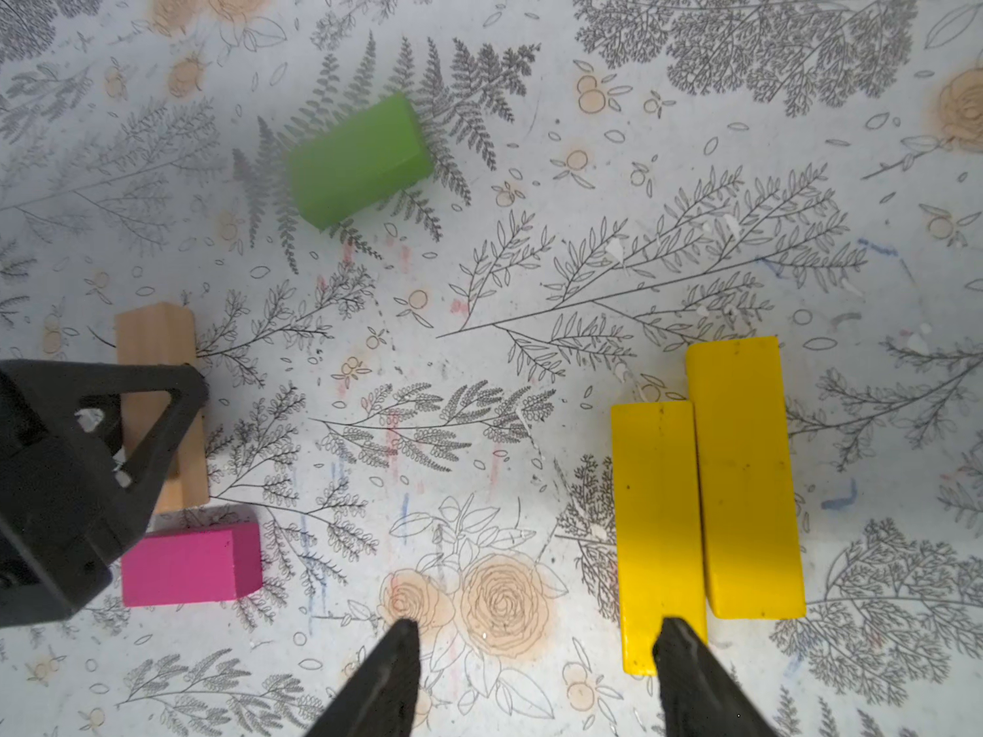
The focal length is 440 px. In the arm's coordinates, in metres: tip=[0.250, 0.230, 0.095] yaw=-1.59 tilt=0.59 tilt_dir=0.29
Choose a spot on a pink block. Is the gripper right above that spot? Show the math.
Pink block: pixel (202, 565)
Going straight down, the gripper lands at: (583, 548)
Offset right in the picture ~ -0.163 m
Offset up in the picture ~ -0.011 m
Picture right, in the arm's axes = (cos(yaw), sin(yaw)) = (cos(-1.59), sin(-1.59)) = (-0.019, -1.000)
Picture up, in the arm's axes = (-sin(yaw), cos(yaw)) = (1.000, -0.019)
Move = offset right * picture right + offset up * picture up = -0.163 * (-0.019, -1.000) + (-0.011) * (1.000, -0.019) = (-0.008, 0.163) m
New position = tip + move = (0.250, 0.230) + (-0.008, 0.163) = (0.242, 0.393) m
Length of the move = sqrt((-0.008)**2 + 0.163**2) = 0.163 m
Lined up (within 0.02 m)? 0.163 >= 0.02, so no
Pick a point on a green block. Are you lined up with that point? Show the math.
Green block: pixel (368, 159)
Going straight down, the gripper lands at: (583, 548)
Offset right in the picture ~ -0.090 m
Offset up in the picture ~ 0.152 m
Picture right, in the arm's axes = (cos(yaw), sin(yaw)) = (cos(-1.59), sin(-1.59)) = (-0.019, -1.000)
Picture up, in the arm's axes = (-sin(yaw), cos(yaw)) = (1.000, -0.019)
Move = offset right * picture right + offset up * picture up = -0.090 * (-0.019, -1.000) + 0.152 * (1.000, -0.019) = (0.154, 0.087) m
New position = tip + move = (0.250, 0.230) + (0.154, 0.087) = (0.404, 0.317) m
Length of the move = sqrt(0.154**2 + 0.087**2) = 0.177 m
Lined up (within 0.02 m)? 0.177 >= 0.02, so no
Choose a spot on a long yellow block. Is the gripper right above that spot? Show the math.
Long yellow block: pixel (656, 448)
Going straight down, the gripper lands at: (583, 548)
Offset right in the picture ~ 0.028 m
Offset up in the picture ~ 0.039 m
Picture right, in the arm's axes = (cos(yaw), sin(yaw)) = (cos(-1.59), sin(-1.59)) = (-0.019, -1.000)
Picture up, in the arm's axes = (-sin(yaw), cos(yaw)) = (1.000, -0.019)
Move = offset right * picture right + offset up * picture up = 0.028 * (-0.019, -1.000) + 0.039 * (1.000, -0.019) = (0.038, -0.029) m
New position = tip + move = (0.250, 0.230) + (0.038, -0.029) = (0.288, 0.201) m
Length of the move = sqrt(0.038**2 + (-0.029)**2) = 0.048 m
Lined up (within 0.02 m)? 0.048 >= 0.02, so no
